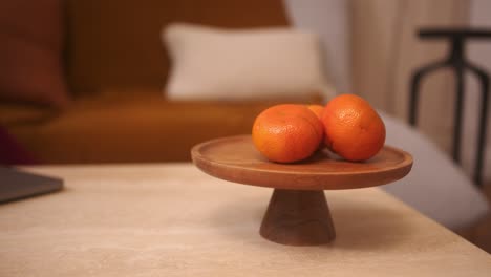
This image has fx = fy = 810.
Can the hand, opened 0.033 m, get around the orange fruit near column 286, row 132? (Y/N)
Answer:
N
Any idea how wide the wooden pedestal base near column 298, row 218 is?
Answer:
~7.7 cm
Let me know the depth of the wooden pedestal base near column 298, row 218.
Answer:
~92.2 cm
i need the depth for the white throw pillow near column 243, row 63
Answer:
~213.3 cm
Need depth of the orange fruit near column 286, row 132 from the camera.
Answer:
~90.7 cm
